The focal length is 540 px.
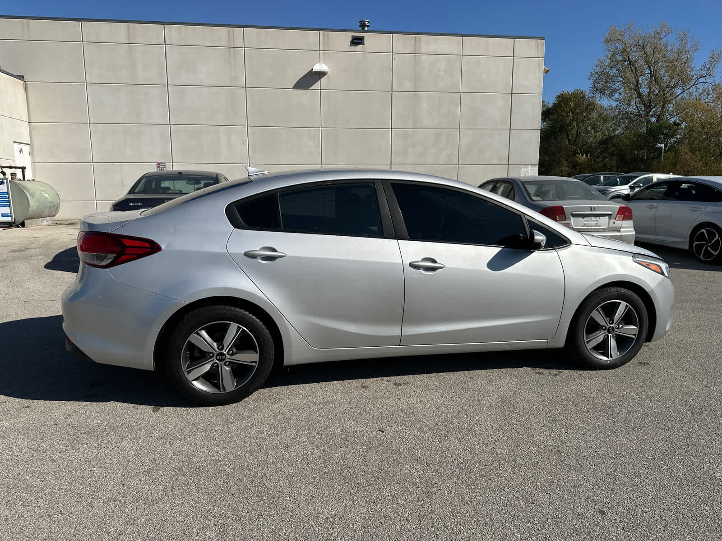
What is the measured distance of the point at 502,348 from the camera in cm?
414

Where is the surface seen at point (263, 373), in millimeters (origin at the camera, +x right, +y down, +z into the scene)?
(-663, 697, 3648)

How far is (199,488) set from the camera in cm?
272

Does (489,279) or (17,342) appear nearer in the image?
(489,279)

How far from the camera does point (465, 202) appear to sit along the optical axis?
4047 mm

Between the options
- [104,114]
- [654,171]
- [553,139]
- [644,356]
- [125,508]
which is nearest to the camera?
[125,508]

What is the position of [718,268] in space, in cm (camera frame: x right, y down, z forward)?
(606, -4, 911)

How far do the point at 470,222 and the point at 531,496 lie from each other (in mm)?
2007

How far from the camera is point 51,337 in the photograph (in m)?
5.10

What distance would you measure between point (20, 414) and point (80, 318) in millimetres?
746

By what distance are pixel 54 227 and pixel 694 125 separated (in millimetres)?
30937

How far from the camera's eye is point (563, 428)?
3355 millimetres

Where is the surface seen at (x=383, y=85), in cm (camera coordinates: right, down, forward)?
(77, -624, 1816)

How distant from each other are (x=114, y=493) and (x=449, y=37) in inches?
725

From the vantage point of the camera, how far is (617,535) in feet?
7.79

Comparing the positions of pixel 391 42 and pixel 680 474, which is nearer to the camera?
pixel 680 474

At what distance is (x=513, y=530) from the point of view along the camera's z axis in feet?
7.89

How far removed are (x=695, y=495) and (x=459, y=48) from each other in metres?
18.0

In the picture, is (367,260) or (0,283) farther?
(0,283)

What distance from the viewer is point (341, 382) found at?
411 centimetres

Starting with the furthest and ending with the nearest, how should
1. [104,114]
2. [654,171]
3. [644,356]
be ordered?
[654,171]
[104,114]
[644,356]

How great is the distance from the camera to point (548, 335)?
4.18m

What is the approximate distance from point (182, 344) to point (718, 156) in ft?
101
